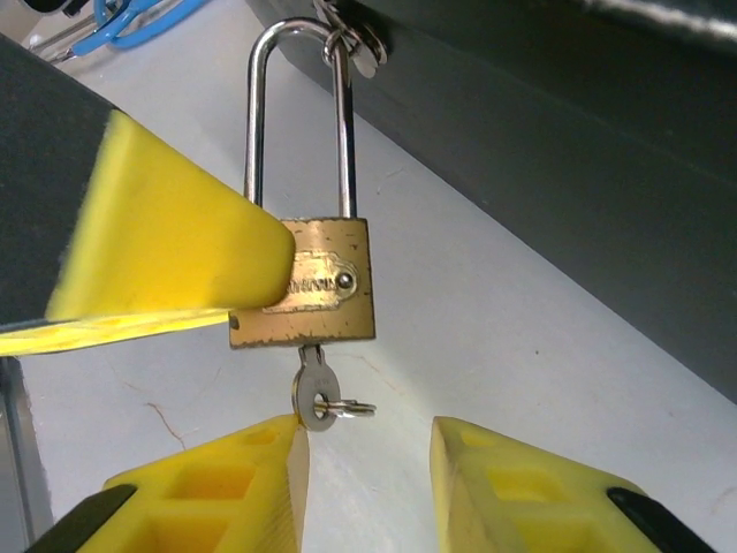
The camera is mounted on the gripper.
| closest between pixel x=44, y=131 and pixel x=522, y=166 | pixel x=44, y=131 |
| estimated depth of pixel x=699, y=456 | 10 cm |
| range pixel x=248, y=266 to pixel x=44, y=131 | 4 cm |
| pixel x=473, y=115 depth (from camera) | 10 cm |
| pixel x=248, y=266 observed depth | 8 cm |
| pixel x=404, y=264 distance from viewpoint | 15 cm |
